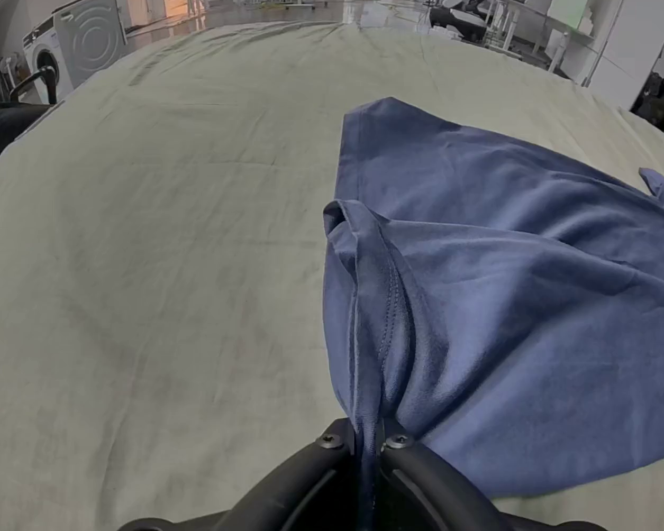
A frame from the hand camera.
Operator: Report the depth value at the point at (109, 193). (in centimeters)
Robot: 22.8 cm
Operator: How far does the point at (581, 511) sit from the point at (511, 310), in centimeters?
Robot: 12.6 cm
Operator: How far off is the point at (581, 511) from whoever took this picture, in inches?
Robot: 3.3 in
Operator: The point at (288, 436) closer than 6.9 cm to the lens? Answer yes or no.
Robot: no
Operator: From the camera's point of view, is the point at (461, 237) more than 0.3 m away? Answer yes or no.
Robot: no
